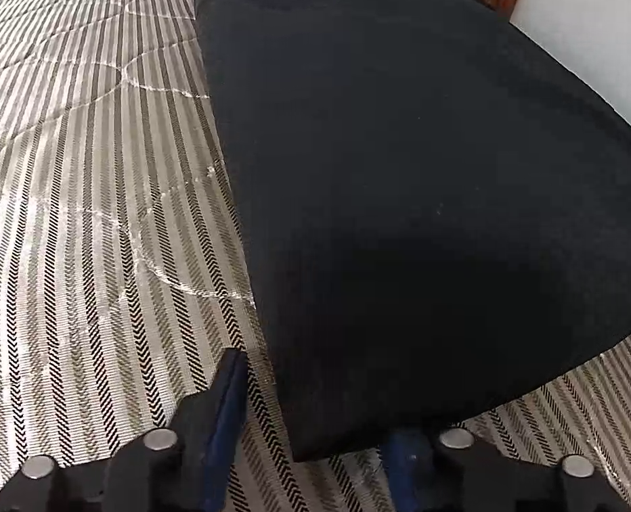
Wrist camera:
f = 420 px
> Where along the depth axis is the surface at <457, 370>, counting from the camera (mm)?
Maybe 99 mm.
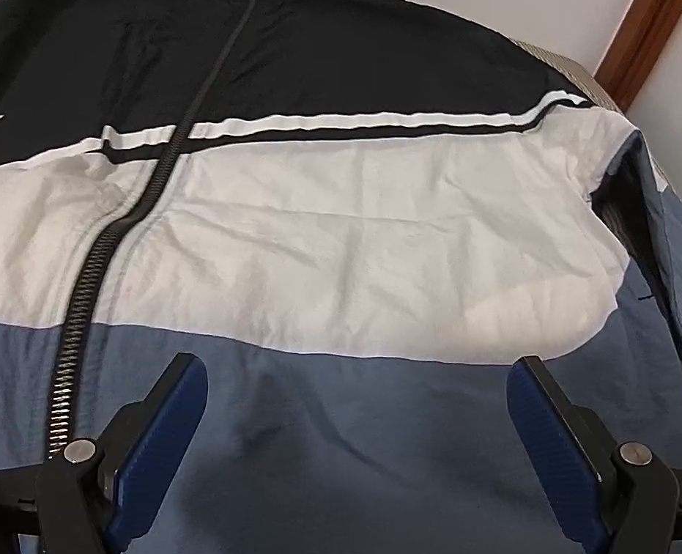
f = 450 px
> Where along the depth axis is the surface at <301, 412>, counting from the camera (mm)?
Maybe 150 mm.
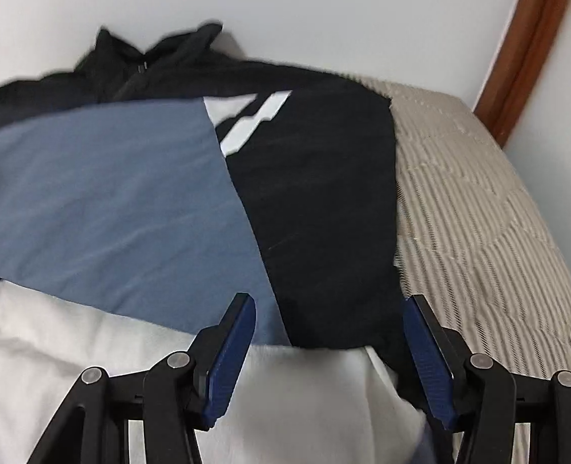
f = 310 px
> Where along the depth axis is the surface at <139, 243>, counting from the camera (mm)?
Maybe 164 mm.
